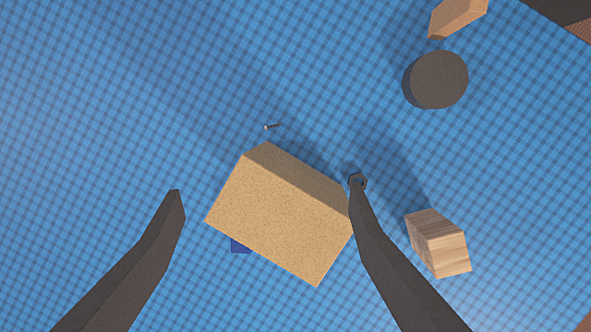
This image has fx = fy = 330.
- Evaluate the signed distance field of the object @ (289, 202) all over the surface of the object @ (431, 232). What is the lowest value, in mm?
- Around 77 mm.
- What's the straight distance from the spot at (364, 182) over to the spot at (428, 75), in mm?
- Around 124 mm.
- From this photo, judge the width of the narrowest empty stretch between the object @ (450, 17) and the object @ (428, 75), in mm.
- Around 15 mm.
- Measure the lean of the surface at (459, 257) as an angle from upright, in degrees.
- Around 90 degrees.
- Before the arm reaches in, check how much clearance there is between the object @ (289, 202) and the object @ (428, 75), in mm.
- Around 114 mm.
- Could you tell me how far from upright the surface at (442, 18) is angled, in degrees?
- Around 0 degrees.
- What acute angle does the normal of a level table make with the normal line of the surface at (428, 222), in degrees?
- Around 90 degrees.
